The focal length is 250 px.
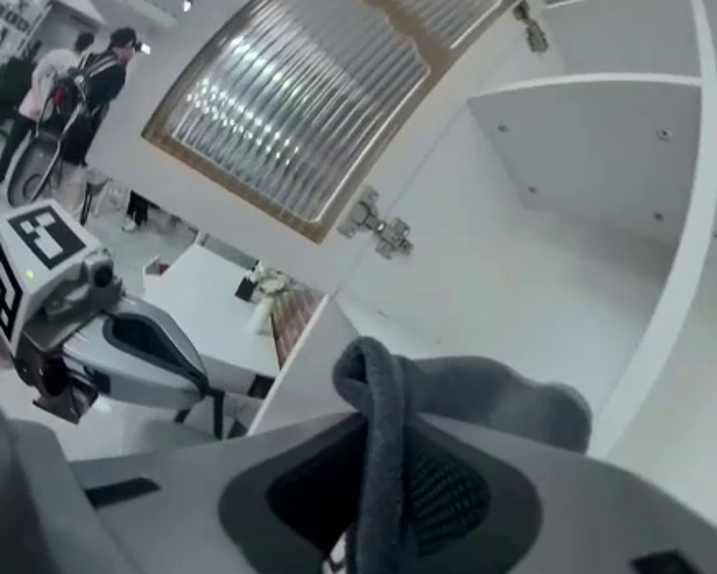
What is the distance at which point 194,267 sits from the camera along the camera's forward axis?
131.0 centimetres

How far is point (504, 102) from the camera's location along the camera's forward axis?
0.746ft

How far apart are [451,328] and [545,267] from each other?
0.186m

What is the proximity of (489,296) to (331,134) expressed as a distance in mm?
348

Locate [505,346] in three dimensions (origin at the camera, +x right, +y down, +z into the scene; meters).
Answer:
(0.226, 0.093, 0.338)

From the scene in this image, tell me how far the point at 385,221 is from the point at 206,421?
43.36 inches

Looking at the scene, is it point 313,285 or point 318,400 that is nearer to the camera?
point 313,285

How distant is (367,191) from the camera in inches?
10.55

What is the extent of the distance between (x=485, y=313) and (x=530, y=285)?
0.088m

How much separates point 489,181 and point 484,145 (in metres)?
0.055

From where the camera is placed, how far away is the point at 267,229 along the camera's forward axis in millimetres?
249

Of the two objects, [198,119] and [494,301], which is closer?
[198,119]

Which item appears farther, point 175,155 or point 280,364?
point 280,364

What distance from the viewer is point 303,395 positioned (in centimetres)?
35.8

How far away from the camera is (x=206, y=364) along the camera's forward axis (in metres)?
0.844

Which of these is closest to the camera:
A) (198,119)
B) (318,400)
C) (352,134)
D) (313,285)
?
(198,119)

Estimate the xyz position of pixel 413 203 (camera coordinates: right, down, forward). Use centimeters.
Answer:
(6.8, -10.6, 29.6)

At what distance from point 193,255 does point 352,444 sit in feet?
5.543

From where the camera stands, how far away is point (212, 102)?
0.187 m

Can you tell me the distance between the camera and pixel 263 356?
101.7 centimetres

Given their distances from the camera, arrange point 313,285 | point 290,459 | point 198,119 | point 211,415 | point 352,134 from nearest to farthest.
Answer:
point 290,459 → point 198,119 → point 352,134 → point 313,285 → point 211,415

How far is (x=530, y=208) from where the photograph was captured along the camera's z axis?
37.5cm

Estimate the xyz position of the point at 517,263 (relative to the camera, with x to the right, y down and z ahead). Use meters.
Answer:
(0.269, -0.040, 0.370)
